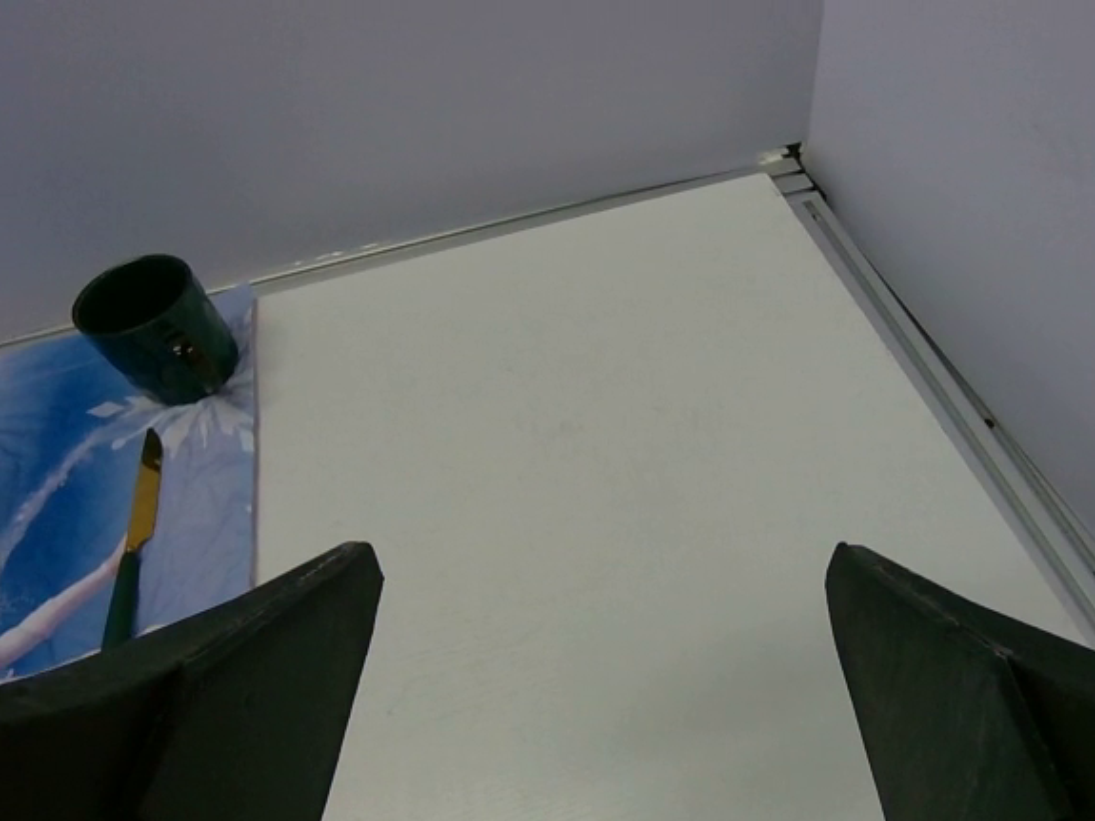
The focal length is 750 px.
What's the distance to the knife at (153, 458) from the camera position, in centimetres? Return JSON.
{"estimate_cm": 55.9}
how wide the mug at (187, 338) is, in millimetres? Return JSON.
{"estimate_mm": 84}
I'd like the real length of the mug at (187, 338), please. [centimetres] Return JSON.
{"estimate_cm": 11.9}
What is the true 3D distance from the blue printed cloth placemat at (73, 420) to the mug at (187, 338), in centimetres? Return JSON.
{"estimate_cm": 13.4}
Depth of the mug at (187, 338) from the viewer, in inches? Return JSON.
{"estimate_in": 21.7}
